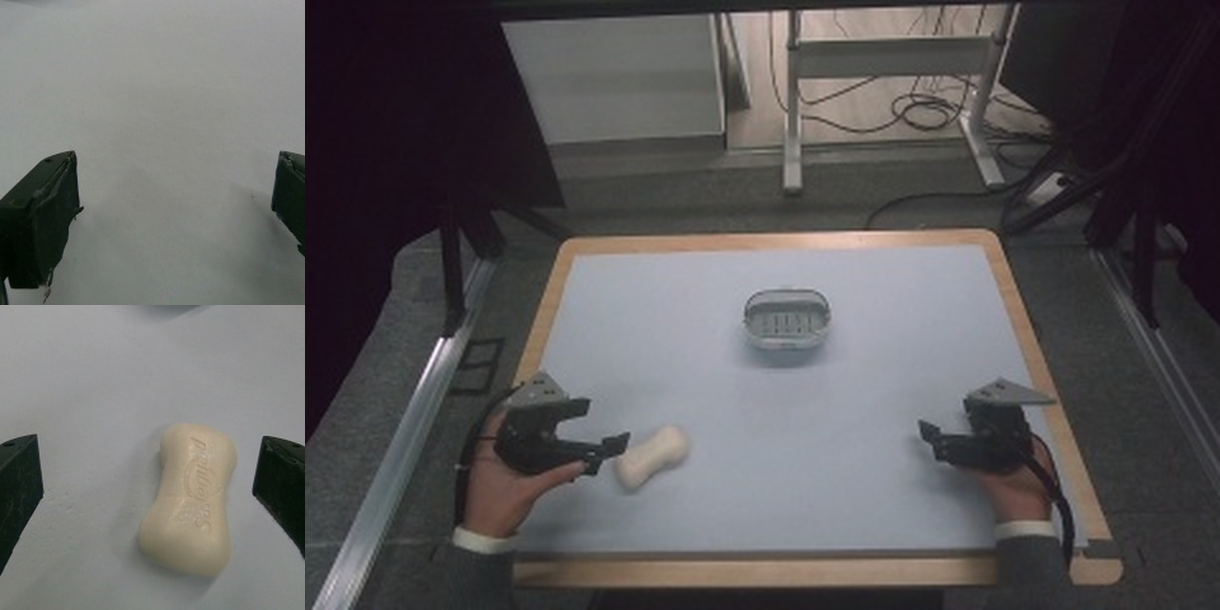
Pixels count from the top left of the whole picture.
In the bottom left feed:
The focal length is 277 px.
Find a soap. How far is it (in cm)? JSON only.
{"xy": [192, 496], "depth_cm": 15.0}
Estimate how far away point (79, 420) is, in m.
0.201
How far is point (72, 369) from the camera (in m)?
0.224
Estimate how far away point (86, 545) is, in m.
0.159
